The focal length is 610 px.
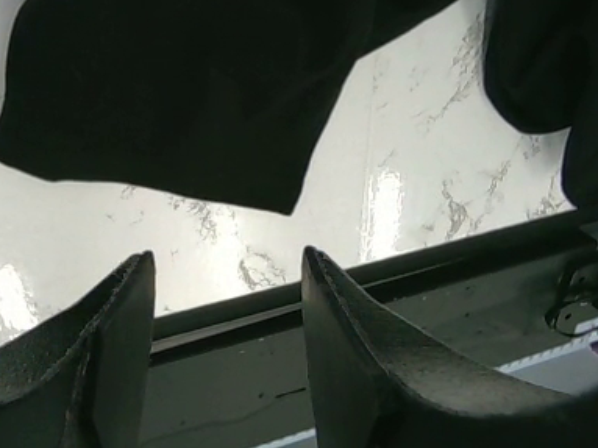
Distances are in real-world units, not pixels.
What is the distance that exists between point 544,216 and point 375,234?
13.8 centimetres

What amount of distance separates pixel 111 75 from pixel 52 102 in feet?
0.092

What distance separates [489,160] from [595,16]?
11.3 centimetres

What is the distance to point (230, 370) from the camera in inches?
16.28

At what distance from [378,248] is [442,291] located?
0.254 feet

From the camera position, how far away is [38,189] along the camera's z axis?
286mm

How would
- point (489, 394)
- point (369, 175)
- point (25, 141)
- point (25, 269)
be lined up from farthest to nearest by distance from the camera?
point (369, 175), point (25, 269), point (25, 141), point (489, 394)

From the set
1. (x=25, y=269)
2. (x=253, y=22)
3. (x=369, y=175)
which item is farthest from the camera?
(x=369, y=175)

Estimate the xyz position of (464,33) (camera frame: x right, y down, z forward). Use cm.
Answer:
(8.8, -10.2, 33.2)

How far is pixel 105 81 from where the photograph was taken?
0.802 feet

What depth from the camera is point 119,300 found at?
107mm

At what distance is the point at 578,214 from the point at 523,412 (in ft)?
1.536

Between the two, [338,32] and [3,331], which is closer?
[338,32]

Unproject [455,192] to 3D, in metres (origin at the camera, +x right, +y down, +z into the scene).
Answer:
(0.098, -0.021, 0.402)

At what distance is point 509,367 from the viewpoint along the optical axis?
0.551 metres

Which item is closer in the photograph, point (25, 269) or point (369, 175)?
point (25, 269)

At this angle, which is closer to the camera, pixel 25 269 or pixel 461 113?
pixel 25 269

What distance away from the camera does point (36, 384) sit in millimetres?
69

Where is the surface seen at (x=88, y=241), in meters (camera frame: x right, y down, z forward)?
(-0.111, 0.009, 0.314)

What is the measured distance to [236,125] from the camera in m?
0.285

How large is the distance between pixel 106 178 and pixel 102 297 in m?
0.192

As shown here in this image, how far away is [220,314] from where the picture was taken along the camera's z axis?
386mm

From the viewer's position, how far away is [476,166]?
39.6 cm
